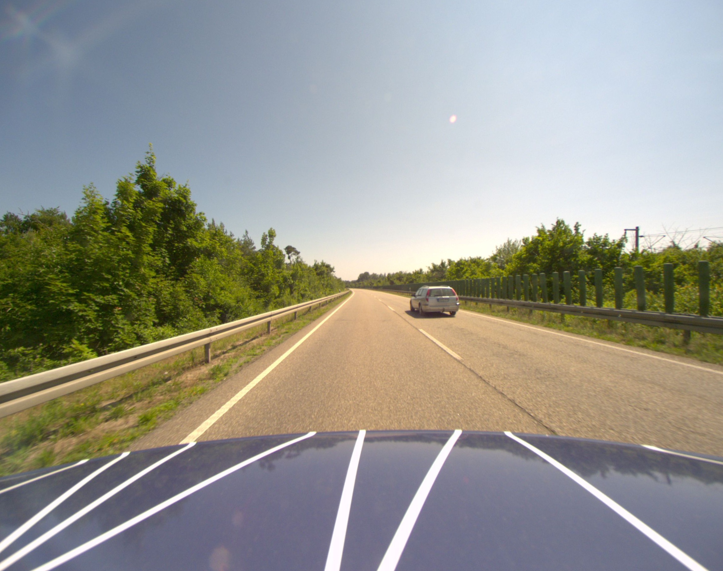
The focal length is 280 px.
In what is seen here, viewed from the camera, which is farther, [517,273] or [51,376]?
[517,273]

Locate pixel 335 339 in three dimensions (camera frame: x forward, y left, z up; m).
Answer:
(9.20, 0.86, -1.75)

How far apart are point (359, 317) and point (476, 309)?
6.28 meters

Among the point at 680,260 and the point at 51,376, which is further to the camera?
the point at 680,260

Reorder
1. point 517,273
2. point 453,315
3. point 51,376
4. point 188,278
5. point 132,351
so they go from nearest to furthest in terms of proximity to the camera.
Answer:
1. point 51,376
2. point 132,351
3. point 453,315
4. point 188,278
5. point 517,273

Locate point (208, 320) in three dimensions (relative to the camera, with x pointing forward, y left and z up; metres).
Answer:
(13.37, 7.24, -1.66)

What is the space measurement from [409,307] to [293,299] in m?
13.3

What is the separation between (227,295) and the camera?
15.8 metres

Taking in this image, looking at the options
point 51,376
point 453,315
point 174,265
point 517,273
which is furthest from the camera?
point 517,273

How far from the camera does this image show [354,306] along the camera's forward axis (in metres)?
23.7

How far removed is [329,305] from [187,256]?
49.2 ft

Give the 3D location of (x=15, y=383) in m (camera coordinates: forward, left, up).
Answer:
(5.76, 7.04, -2.00)

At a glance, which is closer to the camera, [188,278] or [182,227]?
[188,278]

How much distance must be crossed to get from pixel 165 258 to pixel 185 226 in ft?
6.01

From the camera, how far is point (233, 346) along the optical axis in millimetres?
8414

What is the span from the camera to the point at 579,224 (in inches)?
701

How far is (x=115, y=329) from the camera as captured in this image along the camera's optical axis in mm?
7662

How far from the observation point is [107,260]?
7765mm

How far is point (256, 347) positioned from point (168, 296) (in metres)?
4.90

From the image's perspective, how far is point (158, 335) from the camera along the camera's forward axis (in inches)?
361

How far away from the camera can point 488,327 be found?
34.8ft

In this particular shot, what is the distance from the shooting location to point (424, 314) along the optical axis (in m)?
13.7

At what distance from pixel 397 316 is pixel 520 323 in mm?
5988
